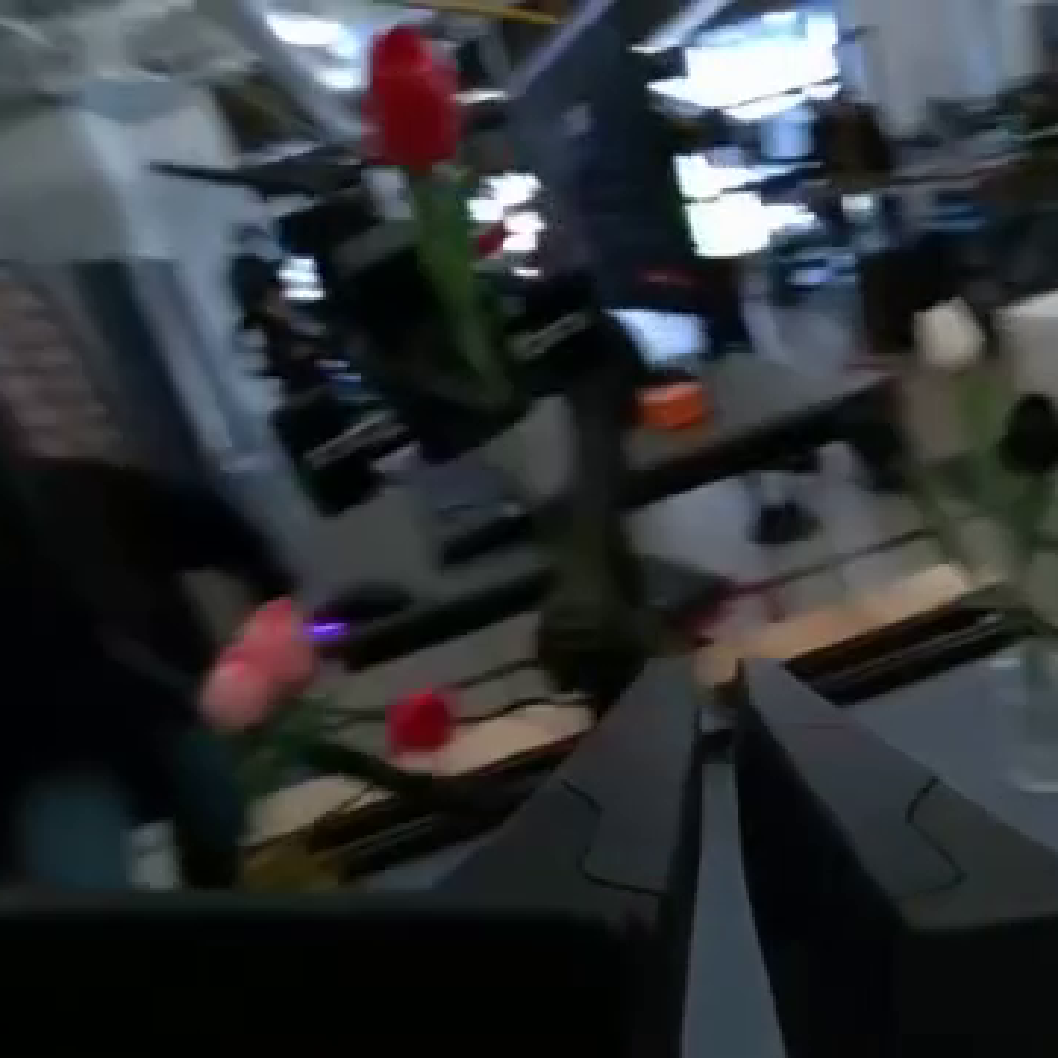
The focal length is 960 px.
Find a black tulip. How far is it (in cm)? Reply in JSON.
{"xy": [1035, 445], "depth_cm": 48.6}
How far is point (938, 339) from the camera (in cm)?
65.1
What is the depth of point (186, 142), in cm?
484.2
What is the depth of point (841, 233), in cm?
473.8
